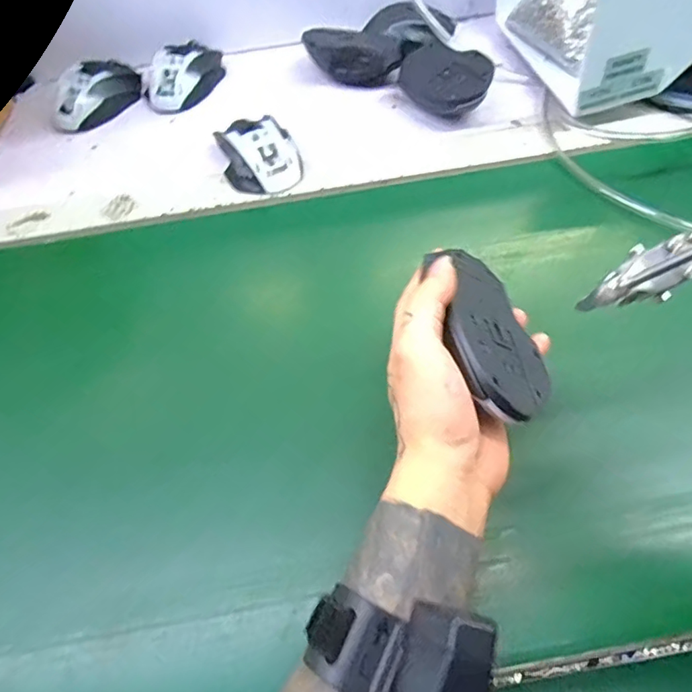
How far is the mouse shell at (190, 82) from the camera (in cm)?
61.3
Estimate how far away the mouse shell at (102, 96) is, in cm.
59.8
